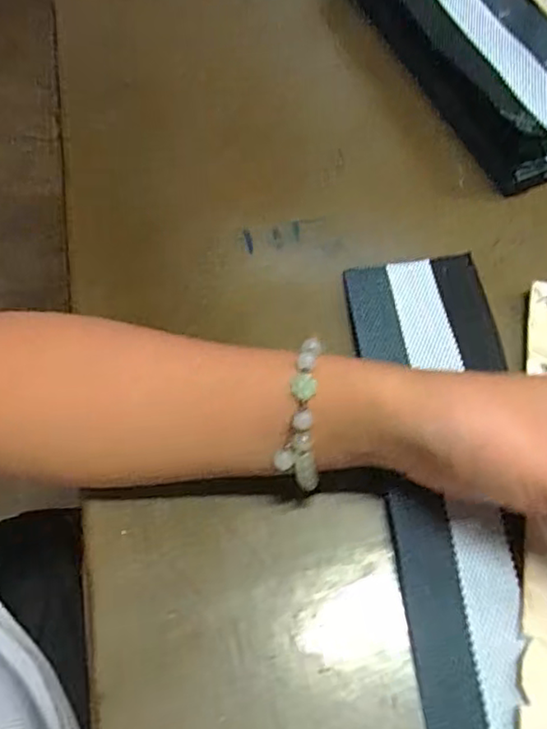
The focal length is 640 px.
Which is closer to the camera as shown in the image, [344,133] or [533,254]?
[533,254]

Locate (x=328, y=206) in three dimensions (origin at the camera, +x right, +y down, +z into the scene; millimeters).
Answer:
(34, -98, 385)

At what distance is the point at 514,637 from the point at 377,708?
63 millimetres

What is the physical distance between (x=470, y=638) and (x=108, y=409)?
177 millimetres

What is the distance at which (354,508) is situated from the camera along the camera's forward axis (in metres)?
0.30

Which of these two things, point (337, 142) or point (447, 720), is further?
point (337, 142)

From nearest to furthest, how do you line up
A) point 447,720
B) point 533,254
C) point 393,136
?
point 447,720
point 533,254
point 393,136

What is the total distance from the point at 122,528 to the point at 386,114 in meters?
0.30

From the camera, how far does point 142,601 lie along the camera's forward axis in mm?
289

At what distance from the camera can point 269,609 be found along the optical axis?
286 millimetres

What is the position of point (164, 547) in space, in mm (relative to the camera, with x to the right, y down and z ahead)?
(-49, 82, 298)

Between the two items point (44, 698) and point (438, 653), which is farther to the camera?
point (44, 698)

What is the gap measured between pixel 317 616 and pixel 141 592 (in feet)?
0.26

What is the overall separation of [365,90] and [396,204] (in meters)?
0.10

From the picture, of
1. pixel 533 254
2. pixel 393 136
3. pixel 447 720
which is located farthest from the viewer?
pixel 393 136

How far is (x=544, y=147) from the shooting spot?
1.155ft

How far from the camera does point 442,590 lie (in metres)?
0.27

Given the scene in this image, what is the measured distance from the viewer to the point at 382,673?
0.27m

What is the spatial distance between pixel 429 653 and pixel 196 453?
0.419ft

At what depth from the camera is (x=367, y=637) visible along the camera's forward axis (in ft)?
0.91

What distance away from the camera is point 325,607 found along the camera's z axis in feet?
0.93

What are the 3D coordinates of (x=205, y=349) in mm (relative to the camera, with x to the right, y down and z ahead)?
(-29, -7, 278)

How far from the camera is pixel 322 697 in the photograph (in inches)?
10.58
